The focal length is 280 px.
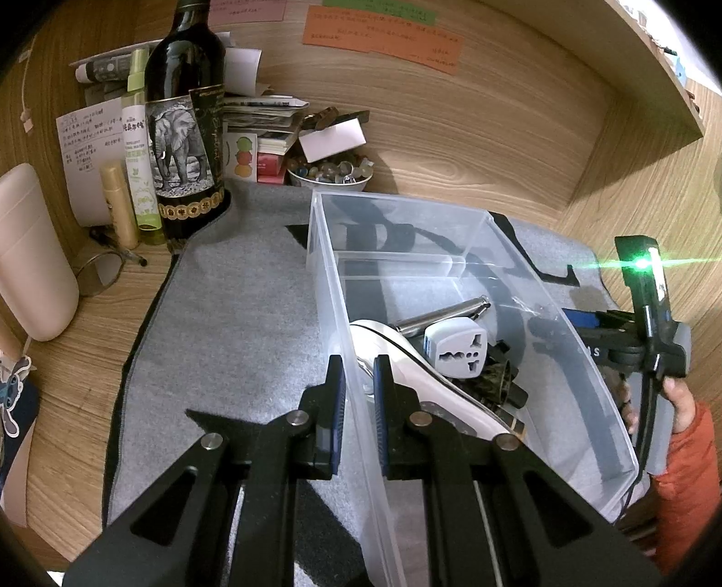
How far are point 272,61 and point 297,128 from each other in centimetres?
13.3

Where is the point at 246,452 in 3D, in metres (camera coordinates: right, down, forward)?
(-0.032, 0.044, 0.064)

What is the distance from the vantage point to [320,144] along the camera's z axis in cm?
28.7

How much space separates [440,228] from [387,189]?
20.3 centimetres

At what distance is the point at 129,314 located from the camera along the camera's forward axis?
18.5cm

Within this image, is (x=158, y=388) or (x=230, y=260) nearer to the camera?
(x=158, y=388)

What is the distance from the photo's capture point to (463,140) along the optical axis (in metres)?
0.36

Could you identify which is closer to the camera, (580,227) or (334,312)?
(334,312)

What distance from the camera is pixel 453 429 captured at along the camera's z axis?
70mm

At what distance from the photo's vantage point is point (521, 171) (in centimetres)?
39.7

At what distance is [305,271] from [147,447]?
18.9 centimetres

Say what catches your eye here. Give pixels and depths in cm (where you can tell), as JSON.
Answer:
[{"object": "grey mat", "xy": [234, 318], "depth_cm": 19.6}, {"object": "wine bottle", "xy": [188, 121], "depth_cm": 15.1}, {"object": "pink container", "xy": [28, 253]}, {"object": "steel cylinder", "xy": [444, 313]}, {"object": "gold tube", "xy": [117, 203]}, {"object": "clear plastic bin", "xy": [398, 205]}]

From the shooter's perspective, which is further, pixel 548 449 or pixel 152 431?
pixel 548 449

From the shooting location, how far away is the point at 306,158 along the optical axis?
0.988 feet

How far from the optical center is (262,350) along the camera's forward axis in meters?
0.18

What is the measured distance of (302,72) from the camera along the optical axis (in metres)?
0.28

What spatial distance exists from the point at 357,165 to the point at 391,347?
261 mm

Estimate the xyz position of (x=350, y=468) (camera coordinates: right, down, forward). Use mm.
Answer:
(-5, 94, 131)
